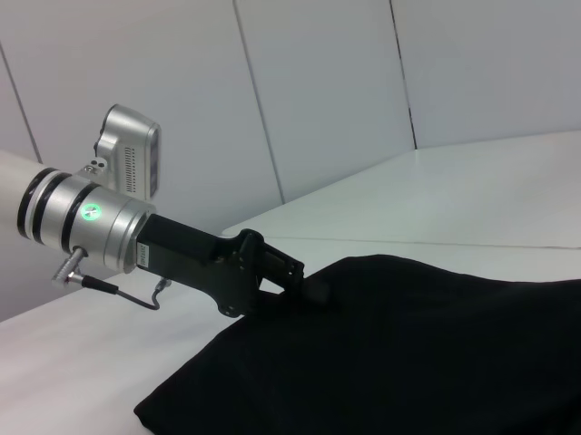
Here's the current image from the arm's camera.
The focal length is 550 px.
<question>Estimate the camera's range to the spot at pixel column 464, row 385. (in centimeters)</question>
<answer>33.1</answer>
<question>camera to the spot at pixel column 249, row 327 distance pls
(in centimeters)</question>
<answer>45.8</answer>
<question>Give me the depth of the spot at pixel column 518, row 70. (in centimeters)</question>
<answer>106.4</answer>
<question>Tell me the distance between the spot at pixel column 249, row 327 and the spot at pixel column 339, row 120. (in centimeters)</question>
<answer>77.0</answer>
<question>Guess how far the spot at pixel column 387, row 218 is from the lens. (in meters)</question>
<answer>0.763</answer>
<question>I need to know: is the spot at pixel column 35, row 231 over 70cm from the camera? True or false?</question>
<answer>False</answer>
